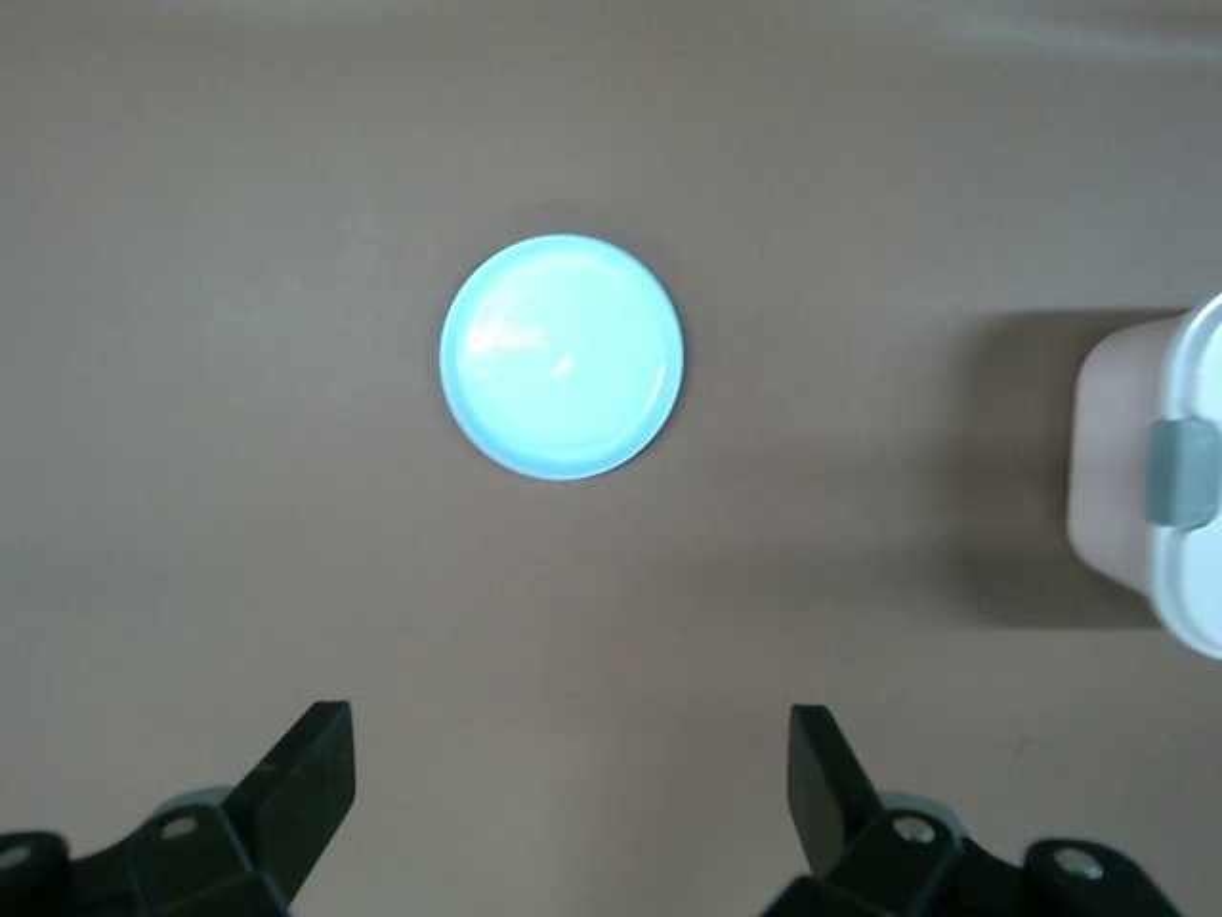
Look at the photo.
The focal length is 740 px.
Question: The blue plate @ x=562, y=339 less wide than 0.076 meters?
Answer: No.

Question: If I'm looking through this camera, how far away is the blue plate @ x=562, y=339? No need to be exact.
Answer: Roughly 23 inches.

